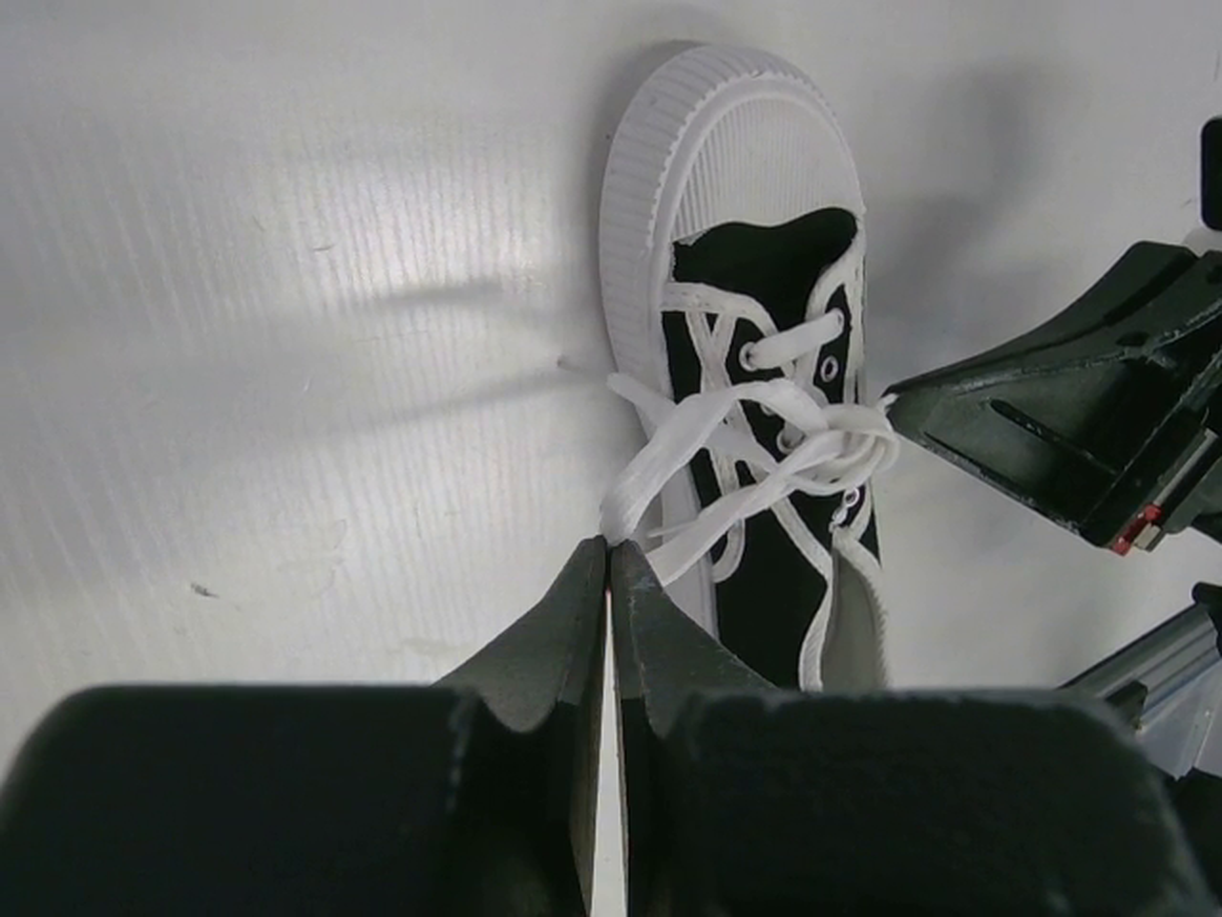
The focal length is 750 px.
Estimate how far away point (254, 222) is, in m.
0.192
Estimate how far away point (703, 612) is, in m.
0.257
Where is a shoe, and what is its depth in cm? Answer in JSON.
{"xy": [732, 239], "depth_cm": 22.5}
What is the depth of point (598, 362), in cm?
25.9
